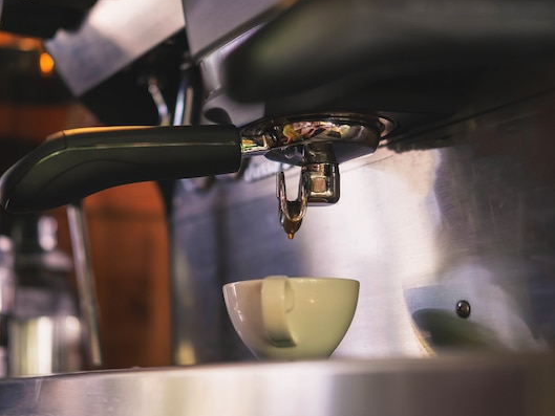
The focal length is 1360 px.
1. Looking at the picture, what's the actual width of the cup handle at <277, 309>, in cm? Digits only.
1.6
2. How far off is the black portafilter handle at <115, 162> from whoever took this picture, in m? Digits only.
0.742
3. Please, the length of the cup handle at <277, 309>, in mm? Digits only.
37
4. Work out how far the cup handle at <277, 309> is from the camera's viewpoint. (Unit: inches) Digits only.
28.8
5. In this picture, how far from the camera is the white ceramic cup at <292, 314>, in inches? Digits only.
29.0
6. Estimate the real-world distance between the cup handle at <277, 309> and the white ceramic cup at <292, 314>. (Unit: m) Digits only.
0.009
